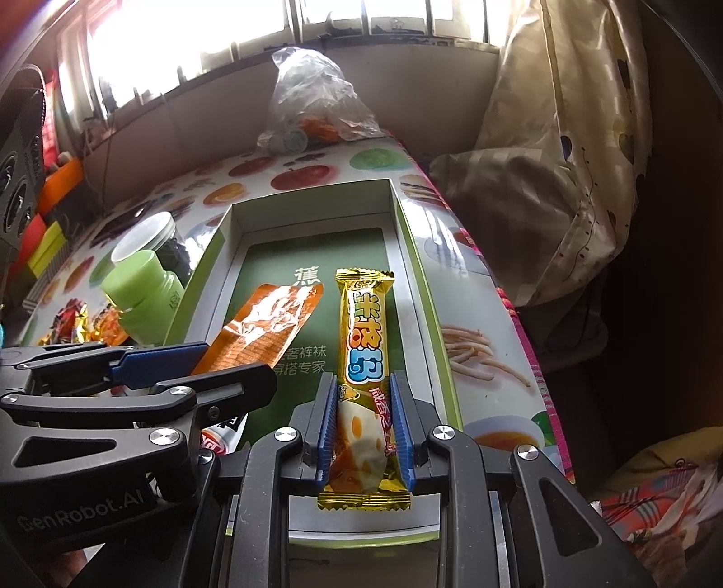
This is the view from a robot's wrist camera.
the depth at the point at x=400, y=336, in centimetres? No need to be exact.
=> about 16 cm
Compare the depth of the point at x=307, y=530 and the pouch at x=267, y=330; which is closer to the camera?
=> the point at x=307, y=530
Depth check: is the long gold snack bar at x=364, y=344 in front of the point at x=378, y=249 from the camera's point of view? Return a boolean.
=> true
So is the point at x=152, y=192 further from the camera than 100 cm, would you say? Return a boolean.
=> false
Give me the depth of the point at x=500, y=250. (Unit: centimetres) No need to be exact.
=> about 47 cm
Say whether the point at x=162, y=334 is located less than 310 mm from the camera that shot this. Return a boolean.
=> true
